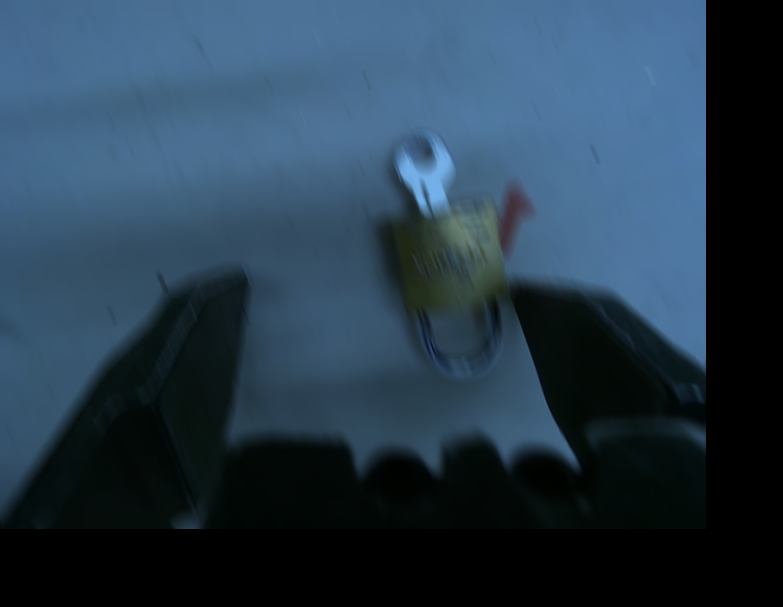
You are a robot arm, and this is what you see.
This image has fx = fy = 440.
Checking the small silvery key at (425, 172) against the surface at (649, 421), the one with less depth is the surface at (649, 421).
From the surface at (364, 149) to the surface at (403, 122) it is 1.1 centimeters.
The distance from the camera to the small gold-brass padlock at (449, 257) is 9.7 centimeters.
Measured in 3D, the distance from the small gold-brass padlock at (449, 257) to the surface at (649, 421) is 4.7 centimeters.
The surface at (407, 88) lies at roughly 10.4 centimeters from the camera.
